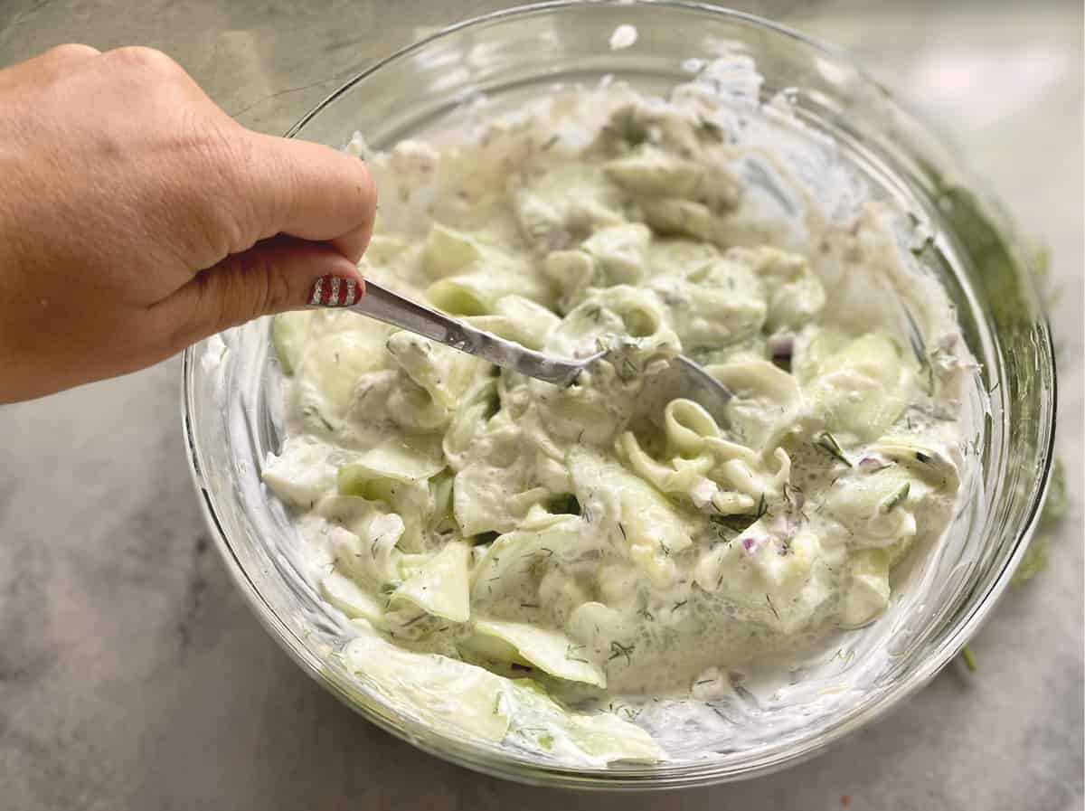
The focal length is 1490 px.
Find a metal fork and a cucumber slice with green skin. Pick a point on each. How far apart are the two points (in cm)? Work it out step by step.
Metal fork: pixel (508, 352), depth ≈ 45.5 cm
Cucumber slice with green skin: pixel (537, 651), depth ≈ 43.8 cm
Gap in the image plane ≈ 8.9 cm
Depth gap = 45.5 − 43.8 = 1.7 cm
Straight-line distance = √(gap in the image plane² + depth gap²) = √(8.9² + 1.7²) = 9.1 cm
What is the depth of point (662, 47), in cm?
52.6
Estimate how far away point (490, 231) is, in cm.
53.5
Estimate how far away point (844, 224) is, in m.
0.525
